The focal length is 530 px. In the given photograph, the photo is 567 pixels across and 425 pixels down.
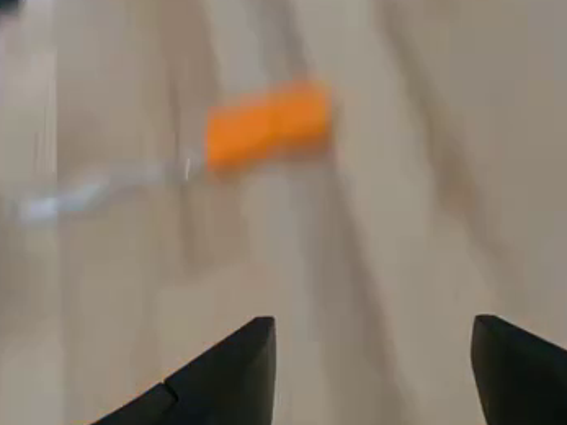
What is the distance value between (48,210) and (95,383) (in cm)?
10.0

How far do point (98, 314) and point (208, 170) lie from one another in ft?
0.274

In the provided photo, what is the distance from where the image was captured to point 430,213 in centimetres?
21.4

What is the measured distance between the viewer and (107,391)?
22.8 centimetres

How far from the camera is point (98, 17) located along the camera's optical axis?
338 millimetres

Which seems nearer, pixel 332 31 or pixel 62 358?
pixel 62 358

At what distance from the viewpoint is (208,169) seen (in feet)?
0.858

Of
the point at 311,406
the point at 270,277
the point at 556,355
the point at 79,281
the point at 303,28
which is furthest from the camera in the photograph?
the point at 303,28

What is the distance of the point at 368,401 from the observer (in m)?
0.191

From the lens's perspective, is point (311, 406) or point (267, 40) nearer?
point (311, 406)

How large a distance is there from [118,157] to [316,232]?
0.392 ft

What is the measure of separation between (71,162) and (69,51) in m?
0.082

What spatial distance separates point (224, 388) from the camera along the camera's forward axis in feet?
0.236

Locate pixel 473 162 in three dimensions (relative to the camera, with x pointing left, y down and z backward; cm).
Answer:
(-7.9, -2.1, -21.8)

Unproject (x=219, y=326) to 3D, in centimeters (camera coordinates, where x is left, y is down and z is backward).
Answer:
(2.7, 4.8, -22.4)

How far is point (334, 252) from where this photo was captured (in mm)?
221

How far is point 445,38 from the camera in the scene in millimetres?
249

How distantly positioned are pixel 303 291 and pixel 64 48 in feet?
0.737

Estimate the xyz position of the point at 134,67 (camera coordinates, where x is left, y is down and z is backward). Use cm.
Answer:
(8.2, -8.0, -30.9)

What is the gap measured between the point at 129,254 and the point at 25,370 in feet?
0.230

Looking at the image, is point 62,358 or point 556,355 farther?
point 62,358

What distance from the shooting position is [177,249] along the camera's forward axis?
0.812 feet

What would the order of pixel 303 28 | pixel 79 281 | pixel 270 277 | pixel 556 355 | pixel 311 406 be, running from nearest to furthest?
pixel 556 355, pixel 311 406, pixel 270 277, pixel 79 281, pixel 303 28
